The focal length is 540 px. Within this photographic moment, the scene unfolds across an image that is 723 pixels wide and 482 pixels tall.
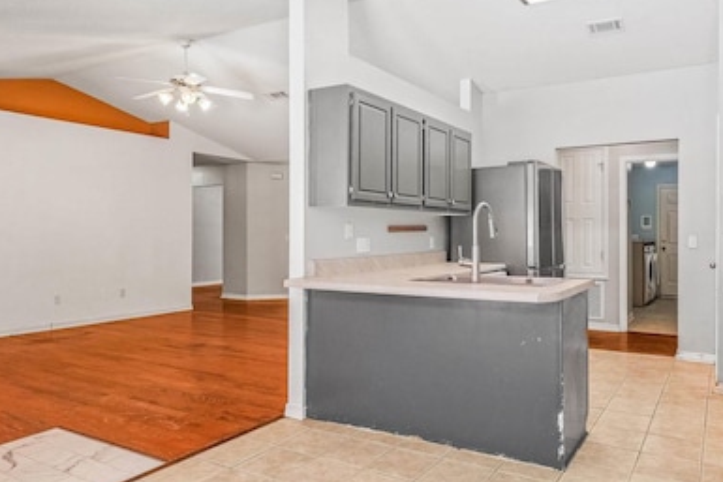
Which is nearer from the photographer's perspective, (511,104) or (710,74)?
(710,74)

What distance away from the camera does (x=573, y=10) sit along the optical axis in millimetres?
4303

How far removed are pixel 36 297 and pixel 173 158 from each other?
263 centimetres

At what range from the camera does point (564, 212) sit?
19.7 ft

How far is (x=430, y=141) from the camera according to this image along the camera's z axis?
431 centimetres

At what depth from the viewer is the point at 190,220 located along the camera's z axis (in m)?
8.72

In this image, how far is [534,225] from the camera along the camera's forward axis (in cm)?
490

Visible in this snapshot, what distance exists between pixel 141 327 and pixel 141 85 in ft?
9.81

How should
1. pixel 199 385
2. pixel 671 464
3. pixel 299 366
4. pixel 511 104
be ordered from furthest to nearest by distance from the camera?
pixel 511 104
pixel 199 385
pixel 299 366
pixel 671 464

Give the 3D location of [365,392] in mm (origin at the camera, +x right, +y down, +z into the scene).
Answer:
(41, 899, 3238)

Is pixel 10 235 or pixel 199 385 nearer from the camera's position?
pixel 199 385

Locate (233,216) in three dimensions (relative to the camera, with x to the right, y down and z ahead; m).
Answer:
(-2.17, -0.43, 9.91)

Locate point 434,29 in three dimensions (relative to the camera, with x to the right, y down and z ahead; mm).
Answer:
(664, -1861, 4698)

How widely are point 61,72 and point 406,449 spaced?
6277 mm

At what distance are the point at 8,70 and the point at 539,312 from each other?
6.37 metres

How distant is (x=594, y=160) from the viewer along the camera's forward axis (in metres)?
5.82

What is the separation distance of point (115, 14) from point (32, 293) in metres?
3.88

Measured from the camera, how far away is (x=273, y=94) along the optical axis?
21.9ft

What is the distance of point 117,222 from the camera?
7.81 m

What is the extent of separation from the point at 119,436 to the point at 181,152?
19.3 feet

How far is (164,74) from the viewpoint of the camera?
22.0ft

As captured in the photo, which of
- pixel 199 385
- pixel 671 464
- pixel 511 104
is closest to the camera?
pixel 671 464

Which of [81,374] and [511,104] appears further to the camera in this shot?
[511,104]
